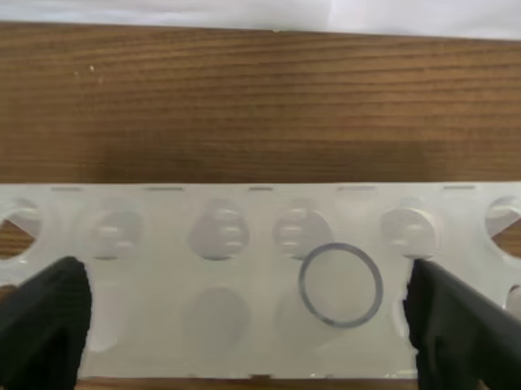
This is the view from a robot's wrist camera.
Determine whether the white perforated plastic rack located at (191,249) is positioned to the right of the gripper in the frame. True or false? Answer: False
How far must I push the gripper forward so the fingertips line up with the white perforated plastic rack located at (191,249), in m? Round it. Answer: 0.03 meters
